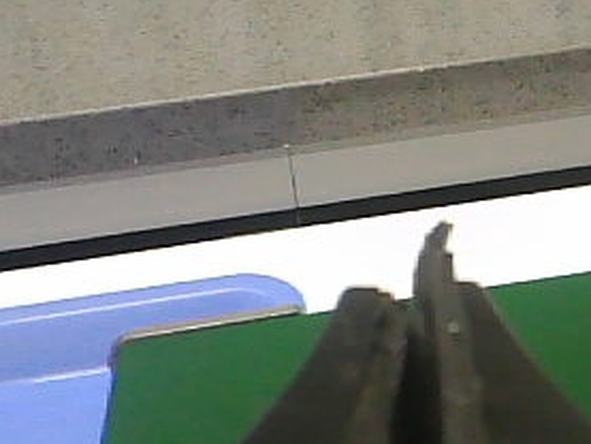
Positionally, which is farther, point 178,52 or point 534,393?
point 178,52

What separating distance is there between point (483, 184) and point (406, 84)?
0.280 ft

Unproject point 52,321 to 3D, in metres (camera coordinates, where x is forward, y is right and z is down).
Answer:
(0.530, -0.115, 0.046)

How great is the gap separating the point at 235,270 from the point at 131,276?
0.192 feet

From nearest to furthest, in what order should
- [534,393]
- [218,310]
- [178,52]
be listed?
[534,393]
[218,310]
[178,52]

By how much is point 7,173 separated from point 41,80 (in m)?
0.06

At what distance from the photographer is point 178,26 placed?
2.188ft

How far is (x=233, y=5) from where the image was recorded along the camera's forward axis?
68.8 cm

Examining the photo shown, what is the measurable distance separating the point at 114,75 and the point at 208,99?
0.228ft

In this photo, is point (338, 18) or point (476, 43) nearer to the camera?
point (476, 43)

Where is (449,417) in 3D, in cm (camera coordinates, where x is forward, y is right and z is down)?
(8.6, 1.2, 1.6)

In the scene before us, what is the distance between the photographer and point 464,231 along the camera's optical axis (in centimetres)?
59.8

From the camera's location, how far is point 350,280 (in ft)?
1.88

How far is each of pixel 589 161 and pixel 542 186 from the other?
3.2 centimetres

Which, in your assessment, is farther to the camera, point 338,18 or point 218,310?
point 338,18

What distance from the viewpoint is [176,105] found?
1.897 feet

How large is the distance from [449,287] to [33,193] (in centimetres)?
51.9

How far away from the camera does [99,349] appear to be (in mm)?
537

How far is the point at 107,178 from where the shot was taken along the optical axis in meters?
0.60

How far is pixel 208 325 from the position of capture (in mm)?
448

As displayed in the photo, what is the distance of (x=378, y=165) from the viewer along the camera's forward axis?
0.61 metres

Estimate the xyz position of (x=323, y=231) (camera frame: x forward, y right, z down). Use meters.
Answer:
(0.615, 0.016, 0.006)

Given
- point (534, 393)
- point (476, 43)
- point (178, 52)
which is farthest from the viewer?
point (178, 52)
